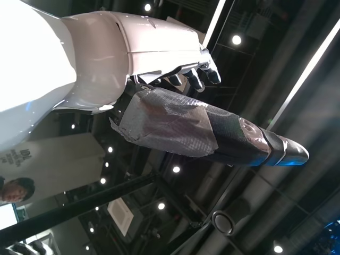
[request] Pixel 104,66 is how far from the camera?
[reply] From the viewpoint of this photo, pixel 104,66 is 12.7 centimetres away.
